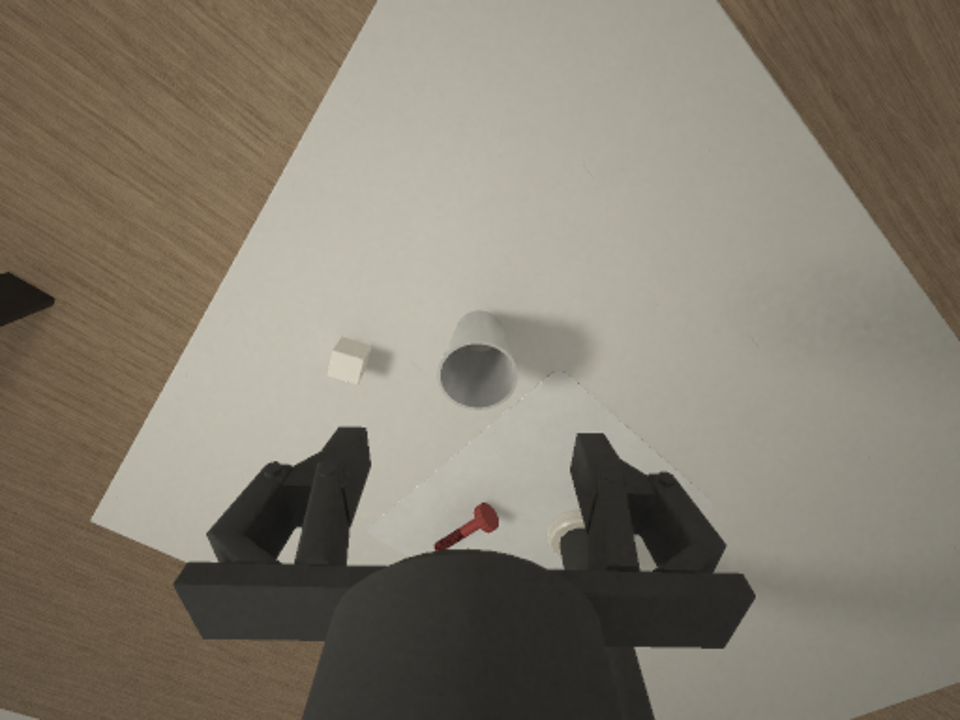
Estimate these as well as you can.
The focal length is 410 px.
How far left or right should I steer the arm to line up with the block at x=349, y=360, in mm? 132 to the left
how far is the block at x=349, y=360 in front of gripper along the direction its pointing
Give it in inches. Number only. 10.4
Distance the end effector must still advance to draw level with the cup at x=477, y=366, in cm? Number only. 26.5
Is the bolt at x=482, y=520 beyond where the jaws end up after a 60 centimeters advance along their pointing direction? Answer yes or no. No.
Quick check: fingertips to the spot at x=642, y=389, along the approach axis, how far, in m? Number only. 0.293
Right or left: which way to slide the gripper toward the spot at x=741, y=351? right
